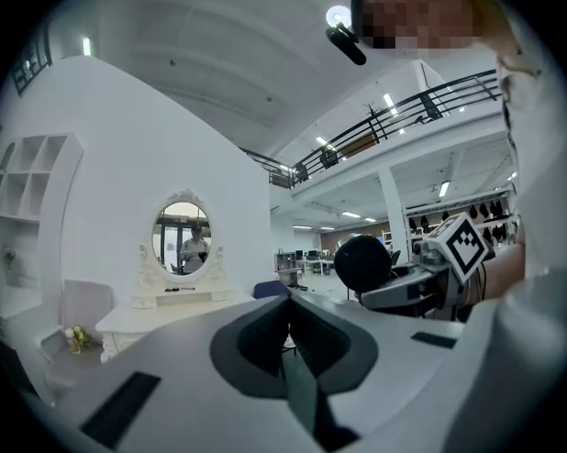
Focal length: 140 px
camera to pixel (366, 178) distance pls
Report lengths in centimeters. 226.4cm
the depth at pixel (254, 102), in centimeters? 314.4cm
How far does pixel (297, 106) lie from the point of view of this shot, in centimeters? 325.3cm
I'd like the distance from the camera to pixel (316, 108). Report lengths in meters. 3.074m
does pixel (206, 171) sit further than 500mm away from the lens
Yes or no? yes
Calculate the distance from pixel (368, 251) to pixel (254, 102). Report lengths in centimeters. 478.0cm
